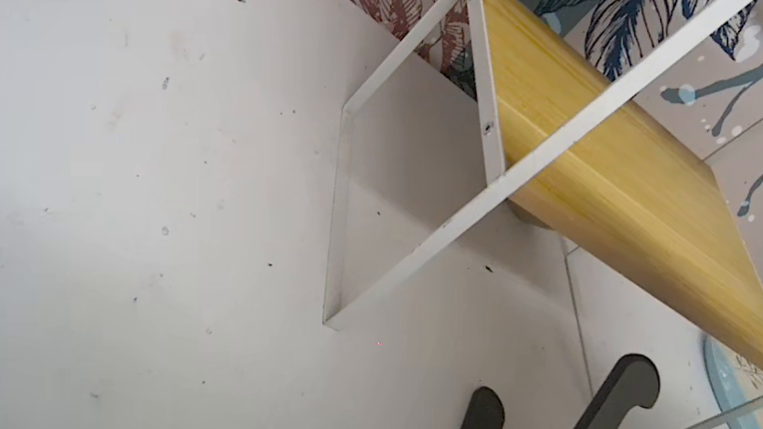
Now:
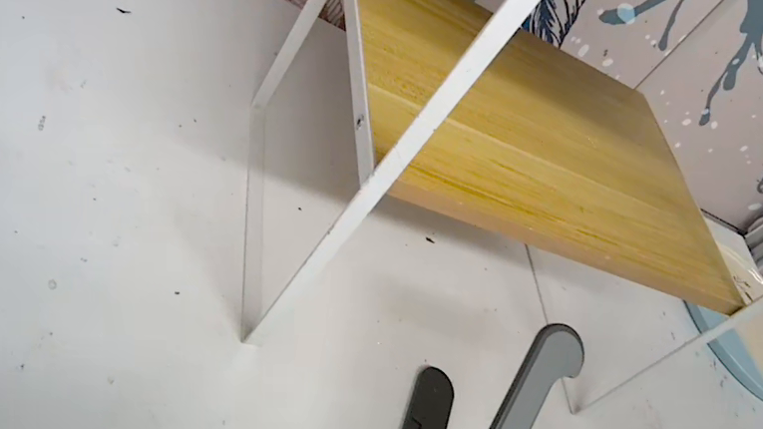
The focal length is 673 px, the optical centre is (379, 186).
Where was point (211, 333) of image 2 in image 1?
[298, 309]
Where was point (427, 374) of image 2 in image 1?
[482, 393]
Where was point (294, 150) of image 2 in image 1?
[375, 159]
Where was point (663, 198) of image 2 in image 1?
[732, 262]
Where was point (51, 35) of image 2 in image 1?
[177, 7]
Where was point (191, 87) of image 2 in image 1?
[292, 81]
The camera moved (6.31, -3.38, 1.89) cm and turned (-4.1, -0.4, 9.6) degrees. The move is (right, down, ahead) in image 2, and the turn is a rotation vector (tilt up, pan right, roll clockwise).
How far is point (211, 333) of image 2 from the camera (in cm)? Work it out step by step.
In image 1: (298, 309)
Lens distortion: small, but non-square pixels can throw off triangulation
Depth ≈ 40.7 cm
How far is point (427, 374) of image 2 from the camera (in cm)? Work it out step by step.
In image 1: (482, 393)
Lens distortion: small, but non-square pixels can throw off triangulation
Depth ≈ 47.3 cm
